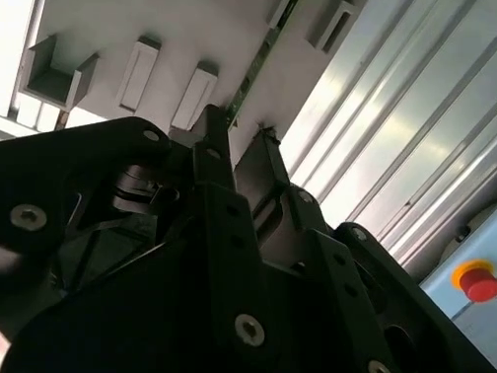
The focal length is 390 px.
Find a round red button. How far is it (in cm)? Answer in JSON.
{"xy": [479, 284], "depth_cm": 33.1}
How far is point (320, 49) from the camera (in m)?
0.266
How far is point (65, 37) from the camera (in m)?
0.289
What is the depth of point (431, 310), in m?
0.096
